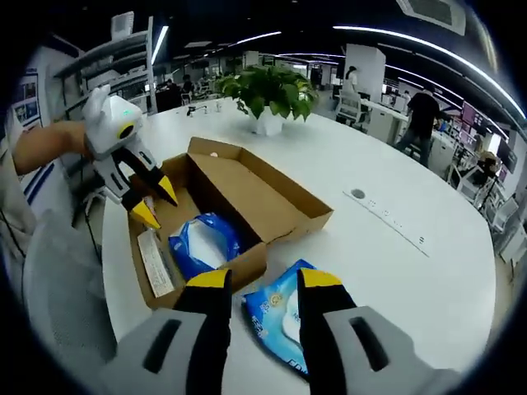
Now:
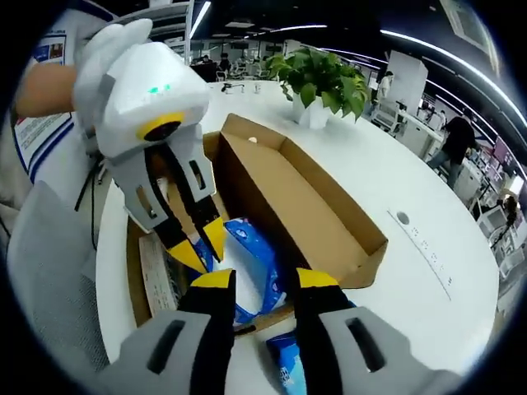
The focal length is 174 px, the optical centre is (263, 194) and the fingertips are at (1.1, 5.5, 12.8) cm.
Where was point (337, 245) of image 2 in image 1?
[283, 218]
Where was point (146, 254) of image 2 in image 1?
[144, 245]
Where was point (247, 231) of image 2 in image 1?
[214, 219]
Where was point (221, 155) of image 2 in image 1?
[191, 172]
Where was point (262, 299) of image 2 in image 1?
[227, 260]
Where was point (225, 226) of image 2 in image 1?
[197, 218]
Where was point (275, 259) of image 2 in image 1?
[235, 233]
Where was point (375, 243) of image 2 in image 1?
[320, 212]
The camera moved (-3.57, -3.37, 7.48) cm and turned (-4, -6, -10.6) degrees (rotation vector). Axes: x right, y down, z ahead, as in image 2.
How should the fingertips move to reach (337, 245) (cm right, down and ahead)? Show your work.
In image 1: (283, 218)
Lens distortion: too large to triangulate
Depth ~ 19.0 cm
Right of the camera ~ 8.8 cm
Down from the camera ~ 6.2 cm
Offset = (right, down, depth) - fingertips = (8.8, 6.2, 19.0) - (1.1, 5.5, 12.8) = (7.7, 0.7, 6.2) cm
Is that point where the fingertips would close? no
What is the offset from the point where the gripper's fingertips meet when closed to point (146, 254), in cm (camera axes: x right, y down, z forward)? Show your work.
In image 1: (144, 245)
Lens distortion: too large to triangulate
Depth ~ 14.3 cm
Right of the camera ~ -12.2 cm
Down from the camera ~ 6.3 cm
Offset = (right, down, depth) - fingertips = (-12.2, 6.3, 14.3) - (1.1, 5.5, 12.8) = (-13.3, 0.8, 1.5) cm
Is that point where the fingertips would close? no
